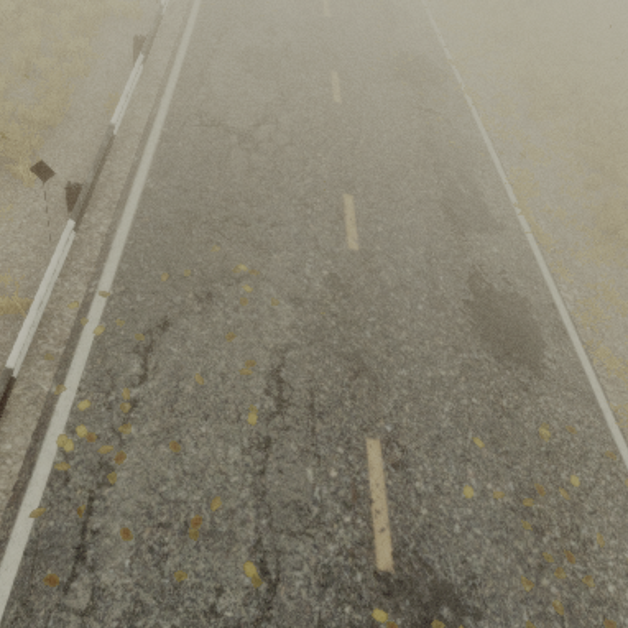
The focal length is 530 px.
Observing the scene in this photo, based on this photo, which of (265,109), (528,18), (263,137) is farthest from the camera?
(528,18)

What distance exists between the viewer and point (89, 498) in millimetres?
4974

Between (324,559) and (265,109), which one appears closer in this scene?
(324,559)

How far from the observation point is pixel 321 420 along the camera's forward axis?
639 centimetres

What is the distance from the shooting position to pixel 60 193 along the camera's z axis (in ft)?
26.6

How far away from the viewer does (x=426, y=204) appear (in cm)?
1034

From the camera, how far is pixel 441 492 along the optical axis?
20.5ft

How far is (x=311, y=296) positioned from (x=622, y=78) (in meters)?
16.3

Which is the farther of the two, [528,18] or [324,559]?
[528,18]

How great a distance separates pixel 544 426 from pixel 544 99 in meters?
11.2

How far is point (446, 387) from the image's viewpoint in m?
7.37

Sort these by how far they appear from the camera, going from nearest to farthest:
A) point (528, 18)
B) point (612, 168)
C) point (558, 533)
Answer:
1. point (558, 533)
2. point (612, 168)
3. point (528, 18)

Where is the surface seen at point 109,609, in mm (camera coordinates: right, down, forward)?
(-1855, 2670, 4384)

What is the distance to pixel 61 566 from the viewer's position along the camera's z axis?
14.8 ft

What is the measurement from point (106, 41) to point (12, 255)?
7.36 metres

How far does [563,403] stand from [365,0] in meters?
14.7

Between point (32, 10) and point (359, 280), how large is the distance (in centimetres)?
992

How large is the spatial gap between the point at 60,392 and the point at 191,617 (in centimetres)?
284

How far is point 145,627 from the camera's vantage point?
4.38 m

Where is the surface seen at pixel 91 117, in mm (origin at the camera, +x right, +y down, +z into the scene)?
(-4320, -3750, 9749)

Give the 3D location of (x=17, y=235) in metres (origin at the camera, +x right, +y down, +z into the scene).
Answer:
(-4.40, -1.15, 7.25)

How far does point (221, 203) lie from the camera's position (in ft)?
28.6

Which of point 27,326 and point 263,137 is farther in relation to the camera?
point 263,137
